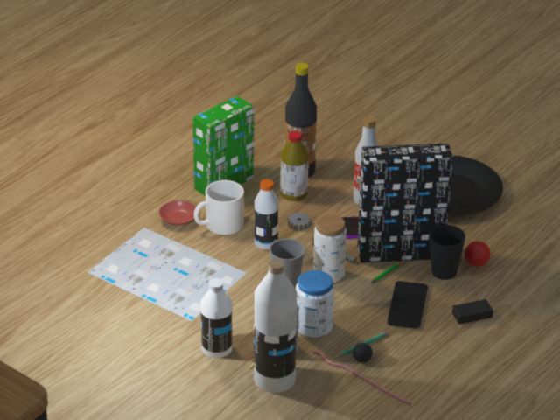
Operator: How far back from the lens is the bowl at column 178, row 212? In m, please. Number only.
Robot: 4.56
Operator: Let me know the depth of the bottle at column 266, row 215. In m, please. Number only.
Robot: 4.39
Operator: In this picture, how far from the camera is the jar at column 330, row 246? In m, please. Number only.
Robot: 4.28
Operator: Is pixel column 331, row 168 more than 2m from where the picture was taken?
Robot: yes
